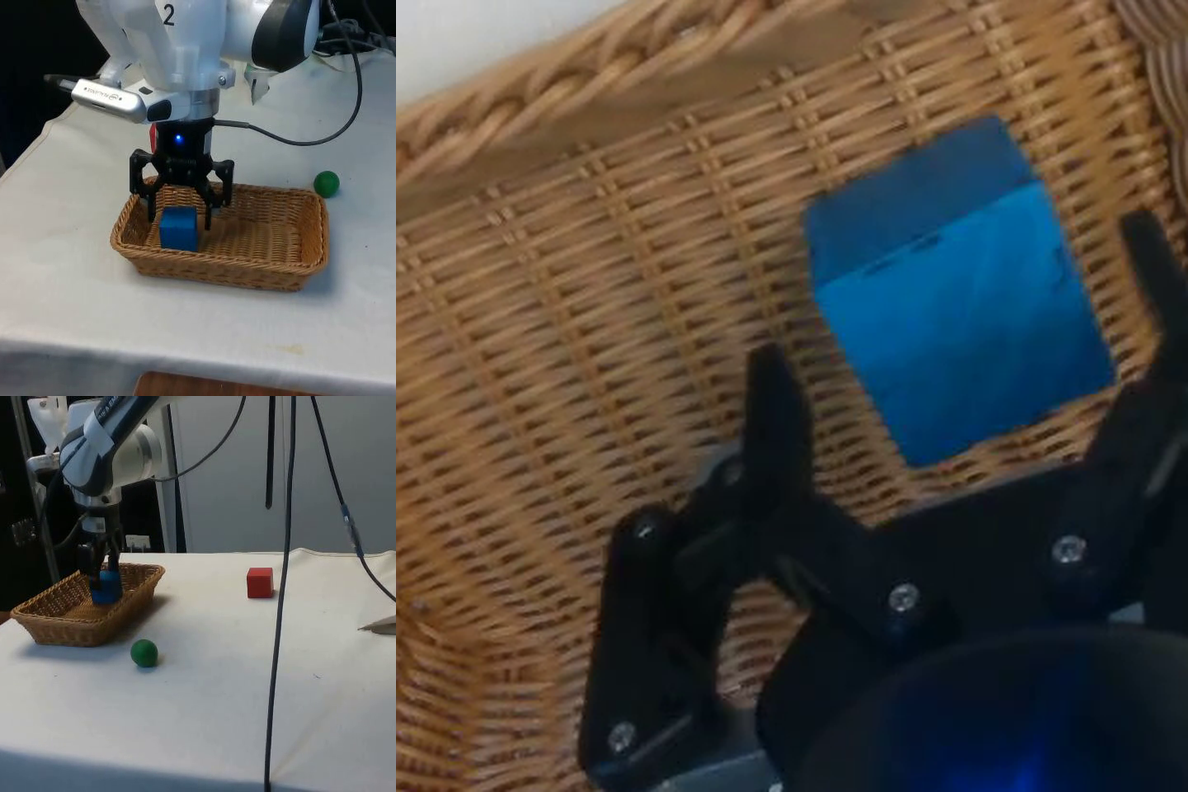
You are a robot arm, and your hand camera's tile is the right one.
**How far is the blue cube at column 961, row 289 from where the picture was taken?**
Looks like 24 cm.

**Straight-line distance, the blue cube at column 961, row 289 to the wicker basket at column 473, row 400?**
That's roughly 14 cm.

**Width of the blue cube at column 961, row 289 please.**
It's about 5 cm across.

